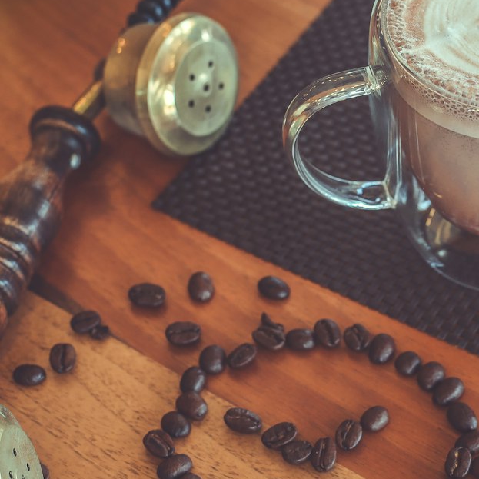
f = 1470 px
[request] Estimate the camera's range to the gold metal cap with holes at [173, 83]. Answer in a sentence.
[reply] Relative to the camera, the gold metal cap with holes at [173, 83] sits at a depth of 51.9 centimetres.
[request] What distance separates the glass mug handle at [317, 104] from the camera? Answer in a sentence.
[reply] The camera sees the glass mug handle at [317, 104] at a depth of 46.8 centimetres.
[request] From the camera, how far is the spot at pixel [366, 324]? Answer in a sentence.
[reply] The estimated depth of the spot at pixel [366, 324] from the camera is 50.4 centimetres.
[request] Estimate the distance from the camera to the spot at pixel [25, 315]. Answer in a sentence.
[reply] From where the picture was taken, the spot at pixel [25, 315] is about 50.3 centimetres away.
